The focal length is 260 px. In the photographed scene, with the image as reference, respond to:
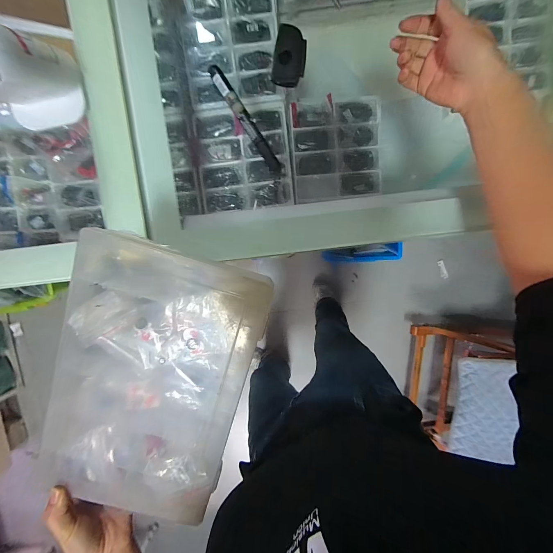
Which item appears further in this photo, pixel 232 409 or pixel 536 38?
pixel 536 38

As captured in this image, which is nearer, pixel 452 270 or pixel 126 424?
pixel 126 424

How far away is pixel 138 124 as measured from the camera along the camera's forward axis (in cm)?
34.0

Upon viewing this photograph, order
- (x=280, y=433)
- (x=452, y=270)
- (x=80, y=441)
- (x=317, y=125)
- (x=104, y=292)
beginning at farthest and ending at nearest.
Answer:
1. (x=452, y=270)
2. (x=317, y=125)
3. (x=280, y=433)
4. (x=80, y=441)
5. (x=104, y=292)

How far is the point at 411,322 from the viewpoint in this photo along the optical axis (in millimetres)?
1287

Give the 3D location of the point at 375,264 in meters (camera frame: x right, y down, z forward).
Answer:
(0.468, -0.056, 1.255)

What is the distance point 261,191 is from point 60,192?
1.150 feet

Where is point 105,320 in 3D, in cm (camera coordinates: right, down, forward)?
(-15.4, 4.0, 23.8)

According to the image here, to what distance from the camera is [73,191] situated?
458 mm

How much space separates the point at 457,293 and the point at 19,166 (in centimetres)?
150.9

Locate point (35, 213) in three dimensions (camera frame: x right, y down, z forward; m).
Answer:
(-0.457, -0.119, 0.501)

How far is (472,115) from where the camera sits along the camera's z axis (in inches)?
10.76

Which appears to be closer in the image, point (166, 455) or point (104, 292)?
point (104, 292)

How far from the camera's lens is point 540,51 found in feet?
1.74

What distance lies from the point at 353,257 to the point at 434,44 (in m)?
0.79

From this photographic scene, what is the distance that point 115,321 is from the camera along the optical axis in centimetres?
24.0

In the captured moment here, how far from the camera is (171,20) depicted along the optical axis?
469 millimetres

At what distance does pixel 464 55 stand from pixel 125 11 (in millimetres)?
390

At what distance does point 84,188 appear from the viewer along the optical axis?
45.1 cm

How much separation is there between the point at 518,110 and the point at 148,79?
405mm

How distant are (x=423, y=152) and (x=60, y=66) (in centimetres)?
64.0

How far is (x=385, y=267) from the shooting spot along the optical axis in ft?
4.11

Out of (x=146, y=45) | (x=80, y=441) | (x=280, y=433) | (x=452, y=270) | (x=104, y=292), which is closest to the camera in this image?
(x=104, y=292)
